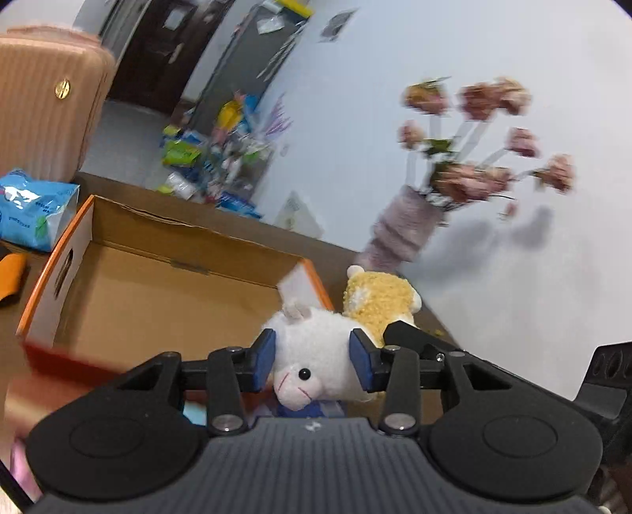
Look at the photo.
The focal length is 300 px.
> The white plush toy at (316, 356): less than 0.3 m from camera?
yes
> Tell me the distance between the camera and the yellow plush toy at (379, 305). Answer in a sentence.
The camera is 0.207 m from the yellow plush toy at (379, 305).
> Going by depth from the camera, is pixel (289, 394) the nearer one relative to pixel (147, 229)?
yes
